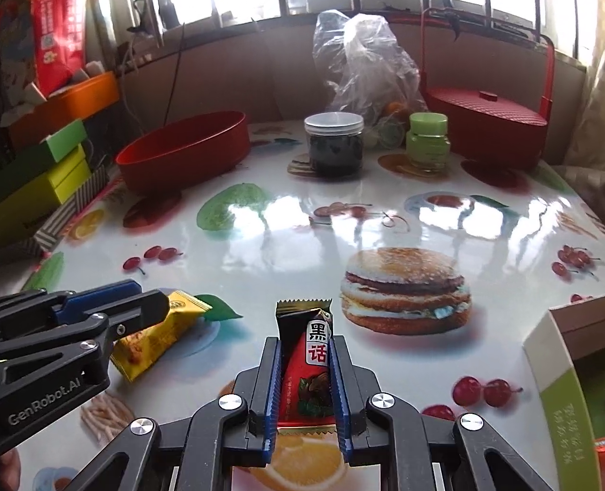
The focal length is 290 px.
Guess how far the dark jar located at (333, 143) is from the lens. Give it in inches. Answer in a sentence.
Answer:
The dark jar located at (333, 143) has a depth from the camera of 12.7 in.
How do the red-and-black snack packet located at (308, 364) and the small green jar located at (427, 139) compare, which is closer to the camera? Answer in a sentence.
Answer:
For the red-and-black snack packet located at (308, 364) versus the small green jar located at (427, 139), closer to the camera is the red-and-black snack packet.
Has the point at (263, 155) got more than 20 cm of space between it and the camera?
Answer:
Yes
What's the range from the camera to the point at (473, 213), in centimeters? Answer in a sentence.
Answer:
The estimated depth of the point at (473, 213) from the camera is 25.4 cm.
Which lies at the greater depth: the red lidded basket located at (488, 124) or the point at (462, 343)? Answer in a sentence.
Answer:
Of the red lidded basket located at (488, 124) and the point at (462, 343), the more distant from the viewpoint is the red lidded basket located at (488, 124).
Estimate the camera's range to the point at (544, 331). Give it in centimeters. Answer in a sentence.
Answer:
Seen from the camera, the point at (544, 331) lies at a depth of 12.1 cm.
